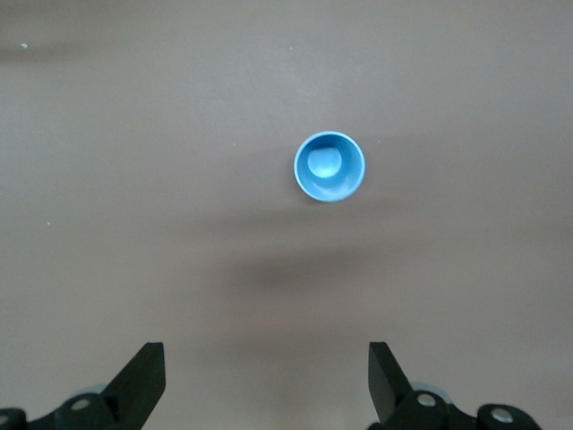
Q1. distance between the cup at column 329, row 167 and the spot at pixel column 499, row 360? No need to be exact.
A1. Best guess: 43 centimetres.

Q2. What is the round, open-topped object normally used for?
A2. It is normally used for holding drinks or other small contents.

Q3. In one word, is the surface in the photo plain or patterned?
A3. Plain

Q4. In this picture, how far from the camera is the spot at pixel column 499, row 360? No need to be exact.
A4. About 57 centimetres.

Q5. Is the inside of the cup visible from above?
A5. Yes, it is visible.

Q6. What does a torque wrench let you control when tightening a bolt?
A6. How much torque is applied

